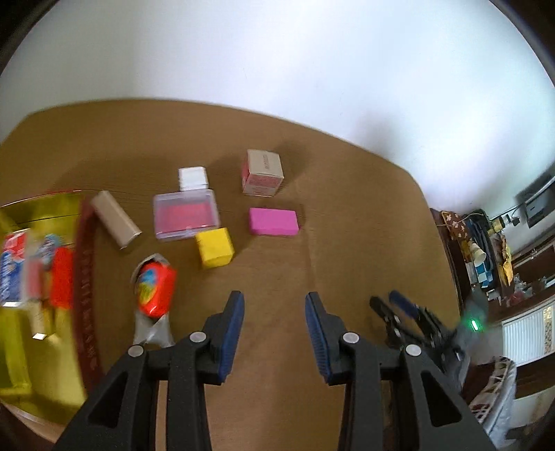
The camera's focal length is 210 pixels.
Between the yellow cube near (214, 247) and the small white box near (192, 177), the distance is 102 millimeters.
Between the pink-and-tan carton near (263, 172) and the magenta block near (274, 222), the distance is 66 millimeters.
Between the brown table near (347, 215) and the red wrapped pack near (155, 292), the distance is 308 millimeters.
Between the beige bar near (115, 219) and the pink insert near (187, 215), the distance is 92 millimeters.
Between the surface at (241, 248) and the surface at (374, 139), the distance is 447 millimeters.
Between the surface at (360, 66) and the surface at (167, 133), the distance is 380 millimeters.
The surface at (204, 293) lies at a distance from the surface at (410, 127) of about 575 millimeters.
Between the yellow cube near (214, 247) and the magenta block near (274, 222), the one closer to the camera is the yellow cube.
